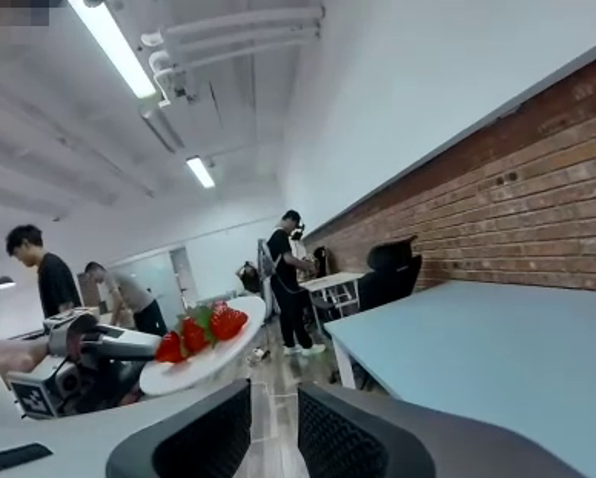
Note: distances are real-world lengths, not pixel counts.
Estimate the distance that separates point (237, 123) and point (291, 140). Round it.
79 cm
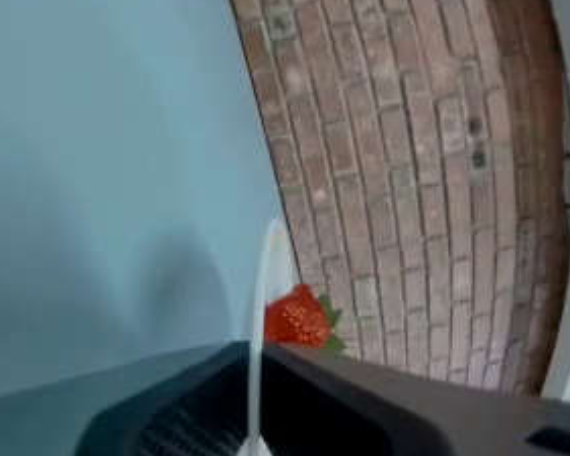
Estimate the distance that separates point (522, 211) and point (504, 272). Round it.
15 cm
